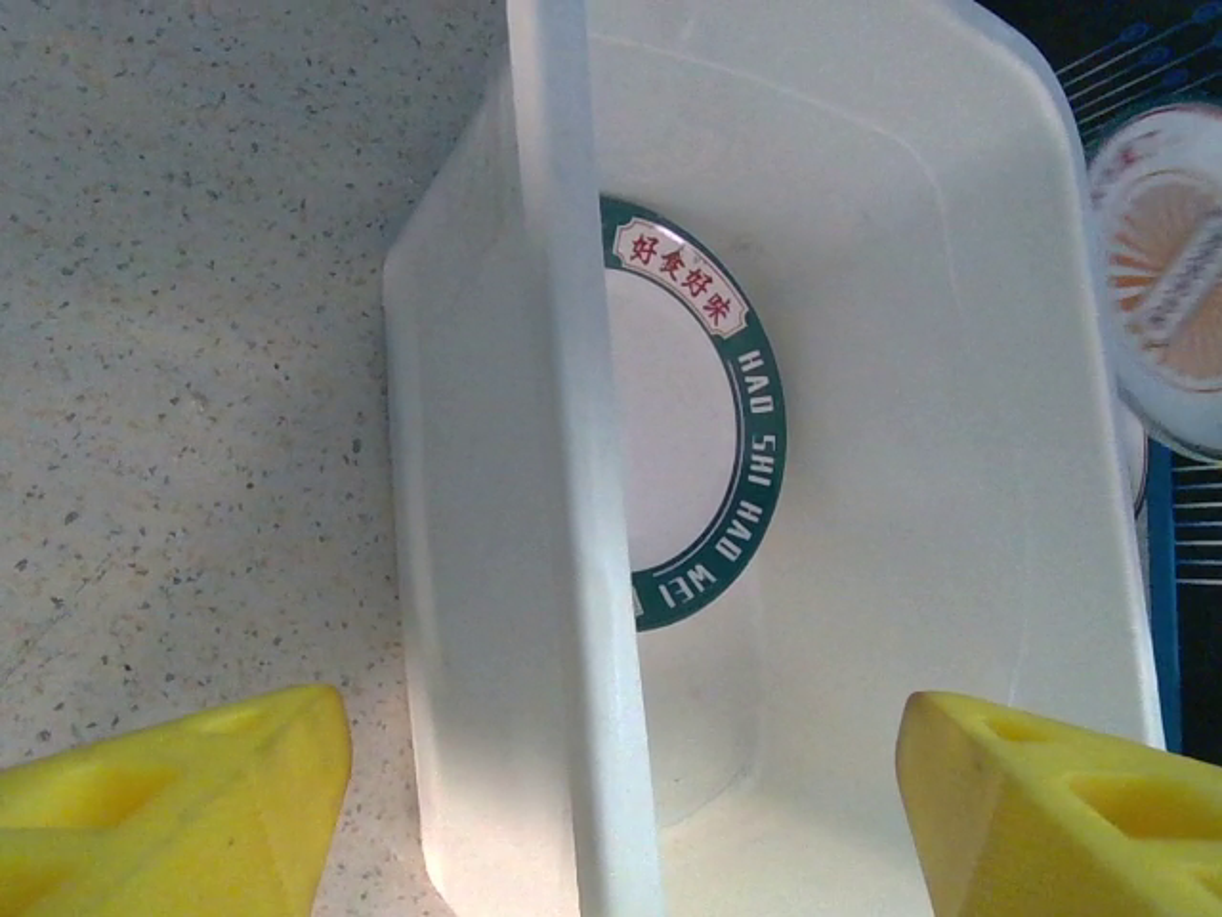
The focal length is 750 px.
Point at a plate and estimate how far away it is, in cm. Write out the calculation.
Pixel: (697, 381)
Edges: (685, 234), (717, 598)
Apparent size = √((717 - 685)² + (598 - 234)²) = 365 px
Physical size ≈ 16.4 cm
Depth = focal length × physical size / apparent size = 750 × 16.4 / 365 = 33.7 cm
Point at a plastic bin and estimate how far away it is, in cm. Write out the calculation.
Pixel: (871, 157)
Edges: (397, 476), (1113, 433)
Apparent size = √((1113 - 397)² + (476 - 433)²) = 717 px
Physical size ≈ 25.8 cm
Depth = focal length × physical size / apparent size = 750 × 25.8 / 717 = 27.0 cm
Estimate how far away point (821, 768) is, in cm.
35.1
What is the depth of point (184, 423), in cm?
25.9
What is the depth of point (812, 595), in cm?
35.5
